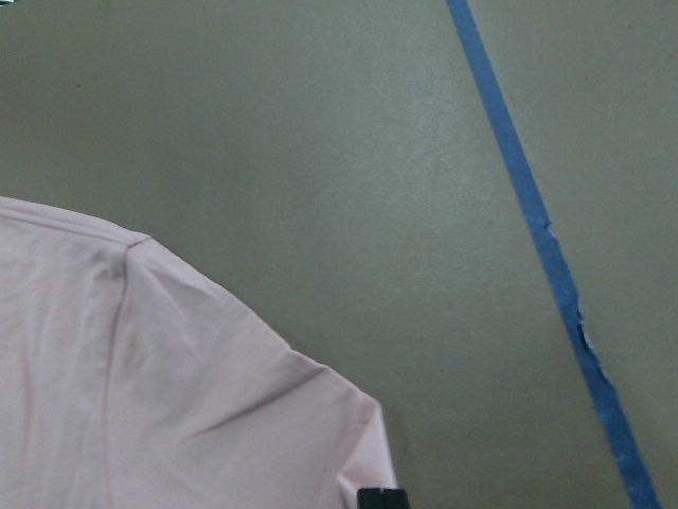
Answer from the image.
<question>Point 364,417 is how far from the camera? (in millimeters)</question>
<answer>It's roughly 204 mm from the lens.</answer>
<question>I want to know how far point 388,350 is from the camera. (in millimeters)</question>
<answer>It's roughly 212 mm from the lens.</answer>
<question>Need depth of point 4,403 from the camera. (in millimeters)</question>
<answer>It's roughly 225 mm from the lens.</answer>
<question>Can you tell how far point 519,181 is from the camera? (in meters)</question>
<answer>It's about 0.227 m away.</answer>
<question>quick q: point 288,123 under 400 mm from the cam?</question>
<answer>yep</answer>
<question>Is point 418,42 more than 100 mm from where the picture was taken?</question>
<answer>yep</answer>
